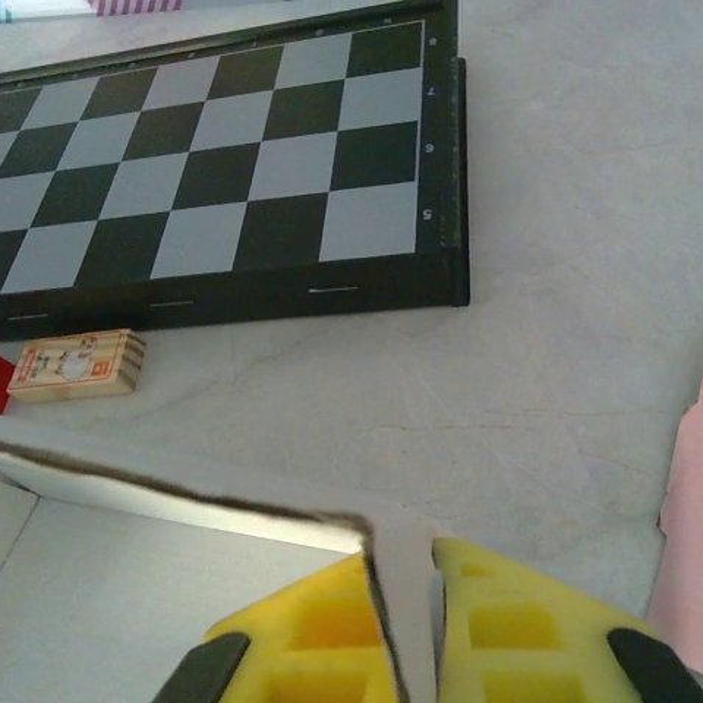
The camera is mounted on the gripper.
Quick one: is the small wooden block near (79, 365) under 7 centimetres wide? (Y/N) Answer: Y
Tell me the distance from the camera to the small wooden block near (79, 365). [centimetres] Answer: 27.2 centimetres
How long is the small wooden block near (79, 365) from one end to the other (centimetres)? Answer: 6.2 centimetres
